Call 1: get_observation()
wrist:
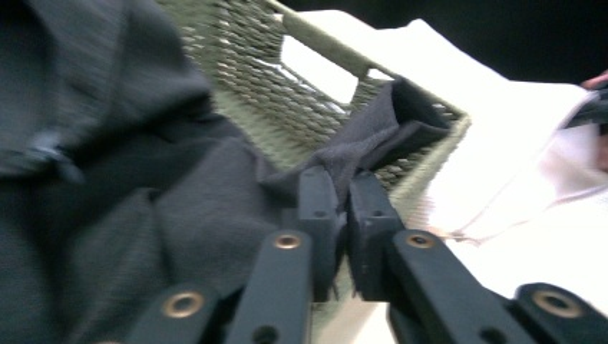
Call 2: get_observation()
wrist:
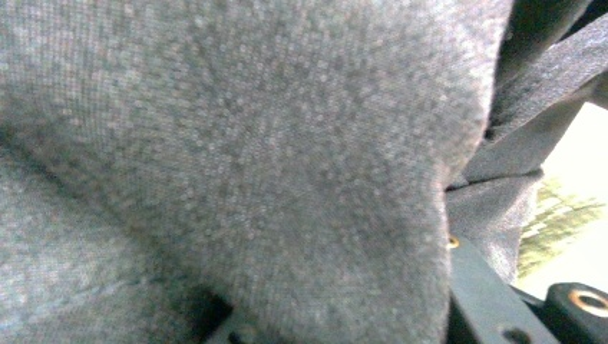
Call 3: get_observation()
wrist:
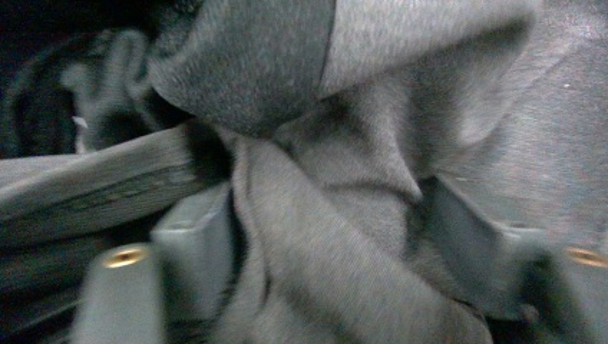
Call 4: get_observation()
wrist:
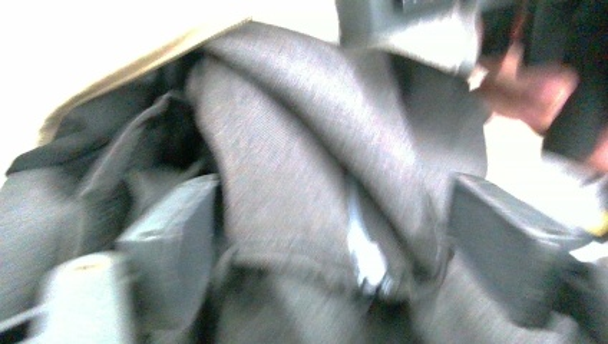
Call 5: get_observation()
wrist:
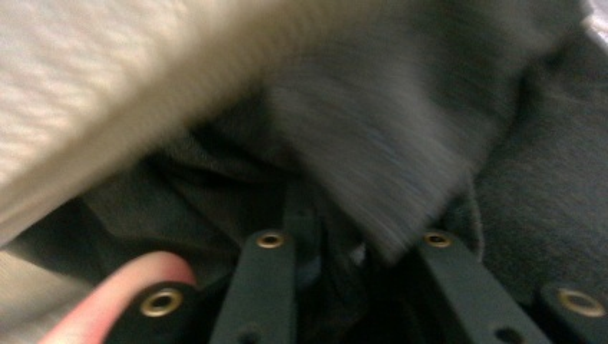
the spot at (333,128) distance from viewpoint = 82 millimeters
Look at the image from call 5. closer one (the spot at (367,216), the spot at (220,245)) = the spot at (367,216)
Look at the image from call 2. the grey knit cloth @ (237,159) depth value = 56 millimeters
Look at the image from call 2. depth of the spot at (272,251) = 59 millimeters
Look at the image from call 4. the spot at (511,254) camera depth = 74 millimeters
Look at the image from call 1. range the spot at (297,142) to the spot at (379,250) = 252 millimeters
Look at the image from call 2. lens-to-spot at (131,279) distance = 60 millimeters
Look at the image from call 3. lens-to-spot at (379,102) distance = 95 millimeters
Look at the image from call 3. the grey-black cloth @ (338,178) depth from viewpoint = 96 millimeters
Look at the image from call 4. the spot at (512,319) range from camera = 72 millimeters
